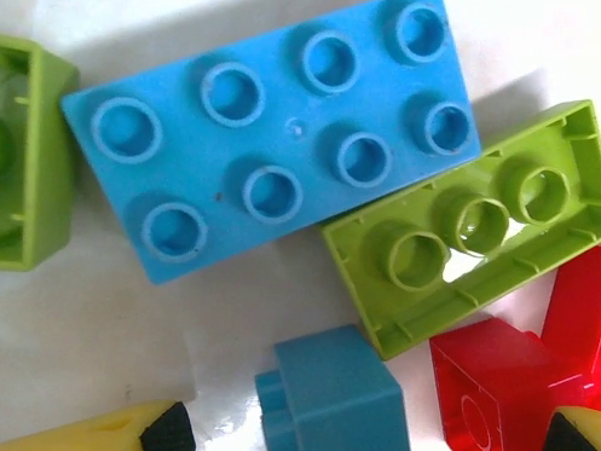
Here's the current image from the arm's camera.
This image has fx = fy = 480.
Question: What horizontal direction, left or right, takes the red brick at x=504, y=414 to the large blue brick at x=275, y=129 in this picture?
Answer: left

Question: is the robot's hand on the left or right of the lime green brick at x=474, y=244 in this shot?
Answer: left

Question: Could you work out how the large blue brick at x=275, y=129 must move to reach the small blue brick at x=341, y=432, in terms of the camera's left/right, up/down and forward/back? Use cm.
Answer: right by 1.1 / down by 5.0 / forward by 0.3

Question: Which way in the image, up or down, should the robot move the lime green brick at x=474, y=244 to put it at the small blue brick at x=341, y=432?
Answer: down

Question: which way does the lime green brick at x=474, y=244 move in the image to get to the red brick at x=504, y=414, up or down?
Answer: down

